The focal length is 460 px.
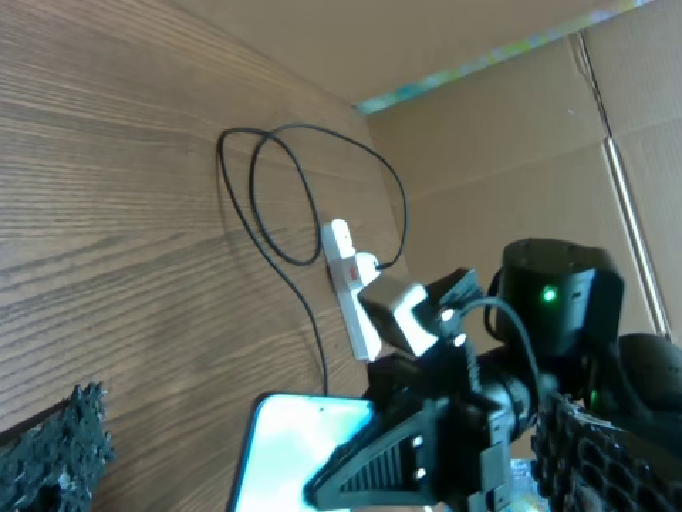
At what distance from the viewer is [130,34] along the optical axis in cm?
41.4

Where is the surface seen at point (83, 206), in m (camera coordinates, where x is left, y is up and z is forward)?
(0.186, 0.035, 0.324)

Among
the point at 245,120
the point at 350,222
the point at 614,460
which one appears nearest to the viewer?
the point at 614,460

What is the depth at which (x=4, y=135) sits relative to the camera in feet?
0.934

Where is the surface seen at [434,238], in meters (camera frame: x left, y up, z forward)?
(-0.203, 0.039, 1.022)

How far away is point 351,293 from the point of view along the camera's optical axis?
661mm

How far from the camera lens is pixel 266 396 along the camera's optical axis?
229 mm

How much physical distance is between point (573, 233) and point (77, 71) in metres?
0.882

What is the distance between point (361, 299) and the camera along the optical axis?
0.277m

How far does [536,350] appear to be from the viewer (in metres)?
0.300

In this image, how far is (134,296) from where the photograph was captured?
34.5cm

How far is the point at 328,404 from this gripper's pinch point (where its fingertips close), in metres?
0.160

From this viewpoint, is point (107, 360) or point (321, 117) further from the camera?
point (321, 117)

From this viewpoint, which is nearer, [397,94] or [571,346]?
[571,346]

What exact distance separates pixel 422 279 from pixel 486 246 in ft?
0.505

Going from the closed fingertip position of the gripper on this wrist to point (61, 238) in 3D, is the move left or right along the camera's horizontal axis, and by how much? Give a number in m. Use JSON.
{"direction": "left", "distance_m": 0.184}

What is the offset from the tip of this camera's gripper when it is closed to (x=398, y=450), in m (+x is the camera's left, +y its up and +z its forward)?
(-0.037, -0.076, 0.167)

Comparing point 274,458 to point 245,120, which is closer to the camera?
point 274,458

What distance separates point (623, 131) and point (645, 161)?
0.226 feet

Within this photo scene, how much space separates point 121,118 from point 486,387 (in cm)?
34.8

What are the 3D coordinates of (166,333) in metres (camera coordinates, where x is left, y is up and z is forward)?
(0.140, -0.062, 0.365)

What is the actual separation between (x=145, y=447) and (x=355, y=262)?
383 millimetres

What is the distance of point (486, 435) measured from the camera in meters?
0.250

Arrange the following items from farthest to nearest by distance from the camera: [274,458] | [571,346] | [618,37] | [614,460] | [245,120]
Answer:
1. [618,37]
2. [245,120]
3. [571,346]
4. [274,458]
5. [614,460]

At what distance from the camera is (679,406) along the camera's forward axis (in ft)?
0.926

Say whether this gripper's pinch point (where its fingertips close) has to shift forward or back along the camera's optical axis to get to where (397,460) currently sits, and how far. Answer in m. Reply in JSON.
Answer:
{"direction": "forward", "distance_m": 0.167}

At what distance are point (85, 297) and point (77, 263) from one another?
0.95 inches
